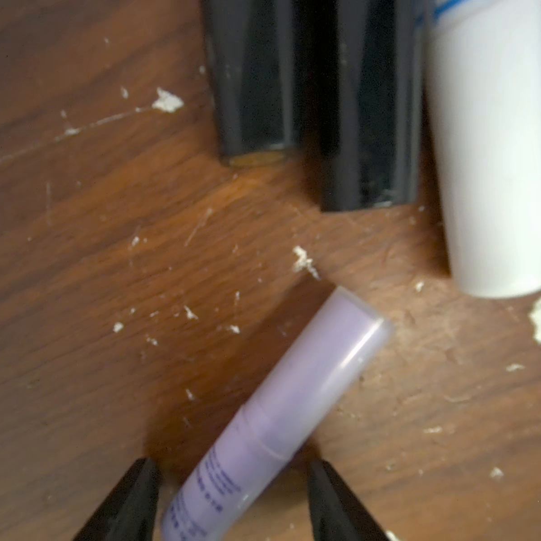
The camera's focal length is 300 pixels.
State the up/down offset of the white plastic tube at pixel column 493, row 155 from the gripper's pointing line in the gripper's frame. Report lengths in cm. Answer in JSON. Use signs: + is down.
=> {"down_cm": -8.4}
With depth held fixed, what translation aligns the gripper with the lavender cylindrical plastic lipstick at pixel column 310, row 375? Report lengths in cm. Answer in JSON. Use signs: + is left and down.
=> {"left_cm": -1.9, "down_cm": -4.0}
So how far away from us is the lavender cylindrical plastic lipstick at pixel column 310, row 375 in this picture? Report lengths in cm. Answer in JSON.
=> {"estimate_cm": 7.1}
